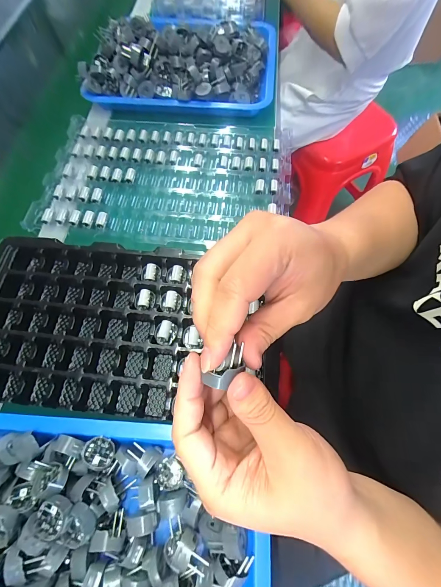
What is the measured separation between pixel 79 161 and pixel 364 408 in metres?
0.530

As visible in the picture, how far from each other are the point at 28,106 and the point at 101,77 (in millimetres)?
1117

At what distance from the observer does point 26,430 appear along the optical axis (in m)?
0.263

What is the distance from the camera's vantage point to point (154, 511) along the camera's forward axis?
0.244 meters

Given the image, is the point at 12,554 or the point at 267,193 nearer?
the point at 12,554

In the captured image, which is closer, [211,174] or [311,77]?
[211,174]

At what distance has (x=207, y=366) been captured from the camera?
0.155m

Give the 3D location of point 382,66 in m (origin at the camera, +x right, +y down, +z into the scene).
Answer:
(0.357, -0.499, 0.591)

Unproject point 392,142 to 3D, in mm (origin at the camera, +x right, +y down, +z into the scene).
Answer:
(517, -455, 810)

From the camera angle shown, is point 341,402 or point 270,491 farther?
point 341,402

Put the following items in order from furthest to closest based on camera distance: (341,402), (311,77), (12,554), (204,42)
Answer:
(311,77), (204,42), (341,402), (12,554)

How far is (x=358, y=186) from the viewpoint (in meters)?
1.073

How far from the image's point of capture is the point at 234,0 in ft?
1.836

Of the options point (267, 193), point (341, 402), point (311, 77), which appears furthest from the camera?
point (311, 77)

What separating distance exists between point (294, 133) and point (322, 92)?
0.107 meters

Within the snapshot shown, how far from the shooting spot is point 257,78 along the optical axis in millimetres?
469

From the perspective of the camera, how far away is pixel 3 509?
0.224 metres

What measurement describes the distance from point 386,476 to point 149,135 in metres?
0.551

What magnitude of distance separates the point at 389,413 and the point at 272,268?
235 millimetres

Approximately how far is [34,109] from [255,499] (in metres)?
1.675

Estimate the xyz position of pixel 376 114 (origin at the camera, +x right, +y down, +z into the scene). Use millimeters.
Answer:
(458, -527, 789)

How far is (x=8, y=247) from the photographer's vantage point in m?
0.344

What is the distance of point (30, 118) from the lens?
1278 mm
